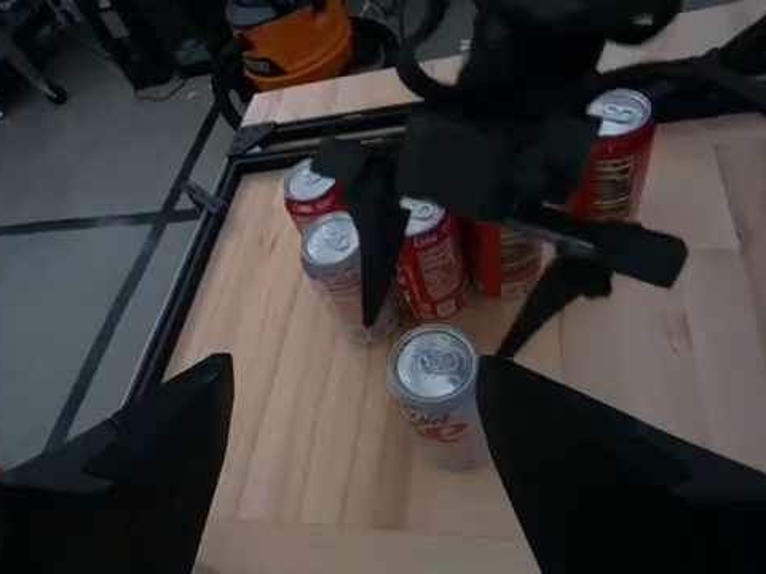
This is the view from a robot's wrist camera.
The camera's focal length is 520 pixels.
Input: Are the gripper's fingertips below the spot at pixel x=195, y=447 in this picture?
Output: no
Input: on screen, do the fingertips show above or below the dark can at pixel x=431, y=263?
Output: below
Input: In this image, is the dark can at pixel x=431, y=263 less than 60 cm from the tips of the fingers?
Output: yes
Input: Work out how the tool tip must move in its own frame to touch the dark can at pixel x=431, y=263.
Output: right 8.4 cm, down 6.6 cm and forward 30.3 cm
